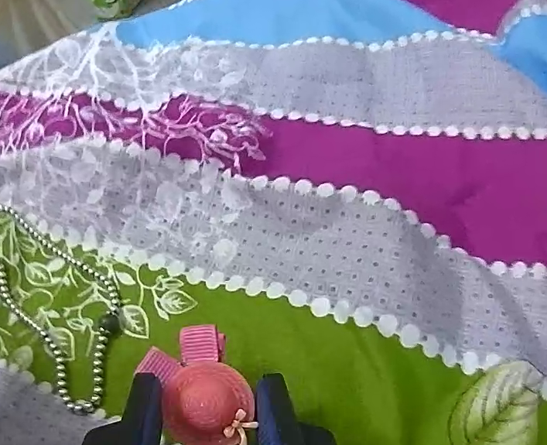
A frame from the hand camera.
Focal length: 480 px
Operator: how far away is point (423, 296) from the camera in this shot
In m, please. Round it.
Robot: 0.16 meters
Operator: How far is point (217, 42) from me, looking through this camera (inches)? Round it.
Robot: 11 inches
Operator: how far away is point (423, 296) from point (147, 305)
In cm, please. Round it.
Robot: 10 centimeters
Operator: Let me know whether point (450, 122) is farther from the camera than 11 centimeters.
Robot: yes
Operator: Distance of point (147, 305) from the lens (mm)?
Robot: 179 millimeters
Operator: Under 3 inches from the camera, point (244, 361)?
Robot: no
